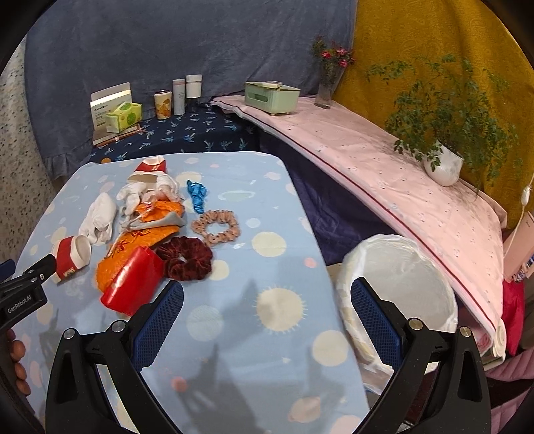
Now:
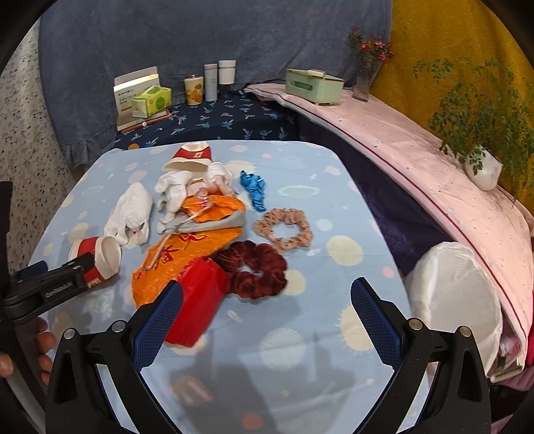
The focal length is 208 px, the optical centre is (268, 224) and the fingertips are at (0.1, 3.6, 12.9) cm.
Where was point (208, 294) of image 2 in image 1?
[147, 275]
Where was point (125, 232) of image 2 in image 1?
[95, 233]
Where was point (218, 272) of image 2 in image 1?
[155, 259]
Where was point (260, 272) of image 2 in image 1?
[190, 261]
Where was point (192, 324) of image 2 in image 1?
[133, 298]
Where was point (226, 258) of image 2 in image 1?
[164, 249]
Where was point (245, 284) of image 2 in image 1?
[175, 268]
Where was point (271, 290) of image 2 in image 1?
[196, 274]
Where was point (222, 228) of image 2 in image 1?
[162, 226]
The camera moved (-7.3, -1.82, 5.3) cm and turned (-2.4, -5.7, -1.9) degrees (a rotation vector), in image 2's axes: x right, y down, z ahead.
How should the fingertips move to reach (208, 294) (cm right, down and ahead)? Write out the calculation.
Same point in image 1: (147, 275)
Lens distortion: too large to triangulate
Estimated depth ≈ 18.4 cm
Right of the camera ≈ -5.7 cm
Down from the camera ≈ 6.7 cm
From the fingertips = (right, down, depth) - fingertips = (-5.7, 6.7, 18.4) - (0.1, 3.6, 12.9) = (-5.8, 3.1, 5.5) cm
Between the fingers? no
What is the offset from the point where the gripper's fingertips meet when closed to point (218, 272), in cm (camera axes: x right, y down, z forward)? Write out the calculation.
Same point in image 1: (155, 259)
Lens distortion: too large to triangulate
Estimated depth ≈ 19.3 cm
Right of the camera ≈ -4.8 cm
Down from the camera ≈ 4.7 cm
From the fingertips = (right, down, depth) - fingertips = (-4.8, 4.7, 19.3) - (0.1, 3.6, 12.9) = (-4.9, 1.1, 6.4) cm
Between the fingers? no
